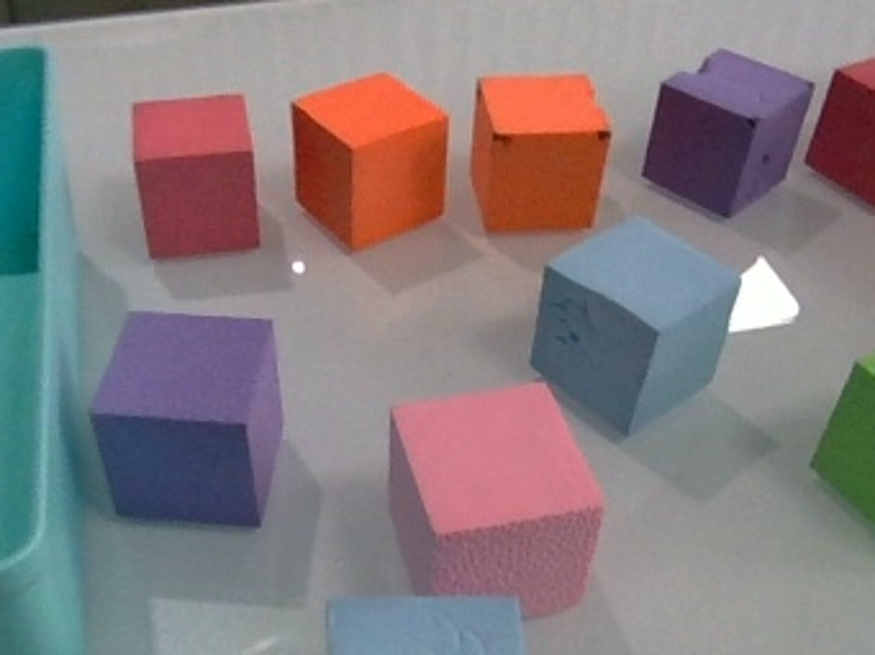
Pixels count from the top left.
Do you know how wide the pink cube at 191,145 is? I need it in centimeters.
5.7

How long is the pink cube at 191,145 in actual size? I need it in centimeters.
7.9

